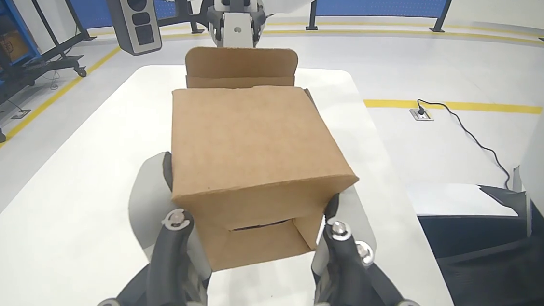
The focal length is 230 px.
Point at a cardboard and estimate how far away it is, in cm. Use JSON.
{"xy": [259, 167], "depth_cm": 9.8}
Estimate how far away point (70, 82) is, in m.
2.08
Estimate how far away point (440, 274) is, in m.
0.26
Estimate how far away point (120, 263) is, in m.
0.27
